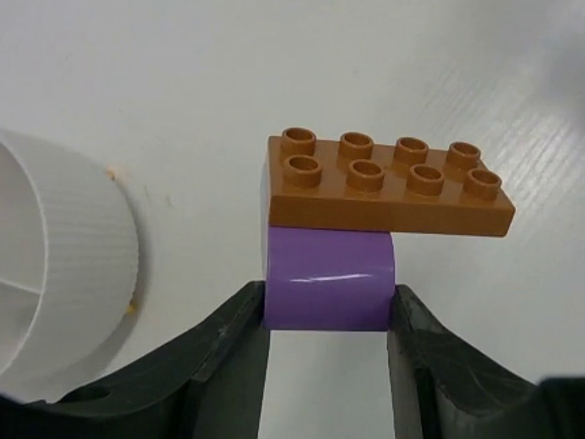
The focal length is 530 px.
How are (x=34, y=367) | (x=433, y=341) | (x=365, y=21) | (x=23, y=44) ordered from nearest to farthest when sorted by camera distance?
(x=433, y=341), (x=34, y=367), (x=365, y=21), (x=23, y=44)

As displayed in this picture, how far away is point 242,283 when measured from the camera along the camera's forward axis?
0.33m

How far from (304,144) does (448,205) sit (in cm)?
4.0

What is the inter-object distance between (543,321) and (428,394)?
0.751 ft

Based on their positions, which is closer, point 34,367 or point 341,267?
point 341,267

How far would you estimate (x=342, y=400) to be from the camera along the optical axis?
304 millimetres

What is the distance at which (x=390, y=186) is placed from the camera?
0.13m

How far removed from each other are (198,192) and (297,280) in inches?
9.21

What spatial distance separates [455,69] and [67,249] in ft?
0.75

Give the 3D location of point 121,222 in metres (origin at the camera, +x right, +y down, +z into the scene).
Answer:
(-0.101, 0.001, 0.327)

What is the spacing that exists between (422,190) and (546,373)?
0.629ft

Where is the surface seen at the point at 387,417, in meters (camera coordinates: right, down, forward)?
(0.054, 0.112, 0.294)

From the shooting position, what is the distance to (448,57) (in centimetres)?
29.6

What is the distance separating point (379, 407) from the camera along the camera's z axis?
0.30m

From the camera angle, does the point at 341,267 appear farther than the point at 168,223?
No

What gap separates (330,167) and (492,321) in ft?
0.60

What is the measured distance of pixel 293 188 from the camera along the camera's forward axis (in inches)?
4.95

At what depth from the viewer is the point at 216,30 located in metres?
0.35

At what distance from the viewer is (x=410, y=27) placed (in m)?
0.30

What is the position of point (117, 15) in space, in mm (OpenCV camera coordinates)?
(-118, -139, 377)

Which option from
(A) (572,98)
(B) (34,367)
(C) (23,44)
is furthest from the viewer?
(C) (23,44)

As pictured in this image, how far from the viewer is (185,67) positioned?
355mm

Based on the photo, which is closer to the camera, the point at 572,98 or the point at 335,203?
the point at 335,203
